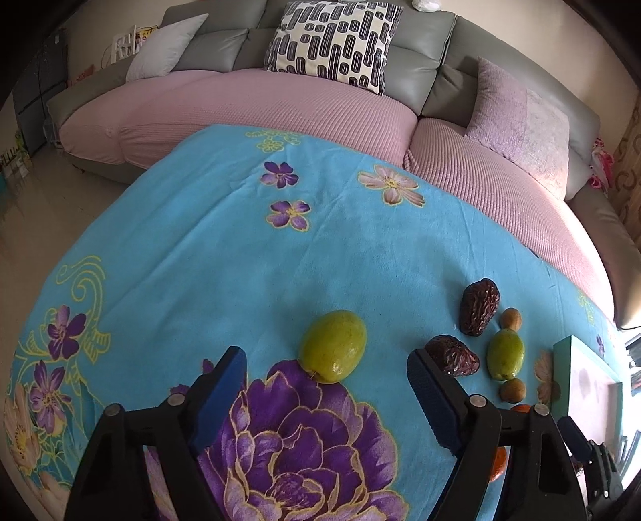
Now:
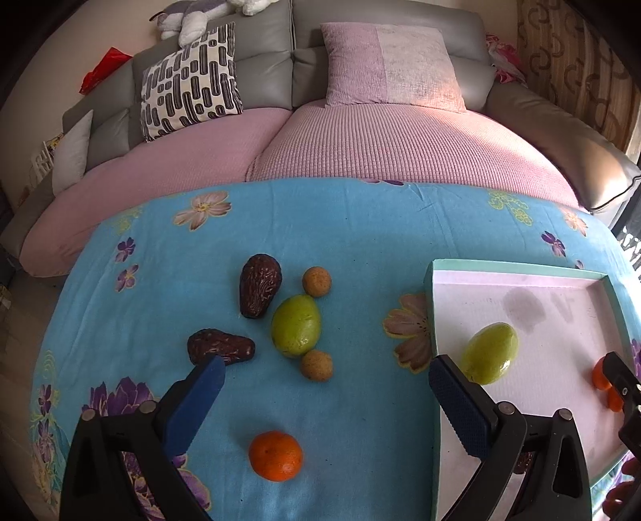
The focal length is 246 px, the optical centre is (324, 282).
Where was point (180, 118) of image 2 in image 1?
[319, 66]
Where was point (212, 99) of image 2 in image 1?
[361, 66]
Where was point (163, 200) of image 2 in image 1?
[330, 145]
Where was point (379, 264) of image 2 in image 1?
[534, 321]
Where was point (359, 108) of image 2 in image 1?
[493, 155]
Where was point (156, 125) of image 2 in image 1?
[289, 59]
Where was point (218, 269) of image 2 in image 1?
[431, 267]
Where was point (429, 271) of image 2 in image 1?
[565, 342]
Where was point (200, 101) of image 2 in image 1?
[349, 62]
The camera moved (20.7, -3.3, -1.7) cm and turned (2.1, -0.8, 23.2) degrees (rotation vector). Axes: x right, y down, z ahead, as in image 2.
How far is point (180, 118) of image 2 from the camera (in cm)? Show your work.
Same point in image 1: (319, 66)
Lens distortion: too large to triangulate
Estimated depth ≈ 55.1 cm
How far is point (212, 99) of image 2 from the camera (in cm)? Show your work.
Same point in image 1: (361, 66)
Lens distortion: too large to triangulate
Estimated depth ≈ 53.8 cm
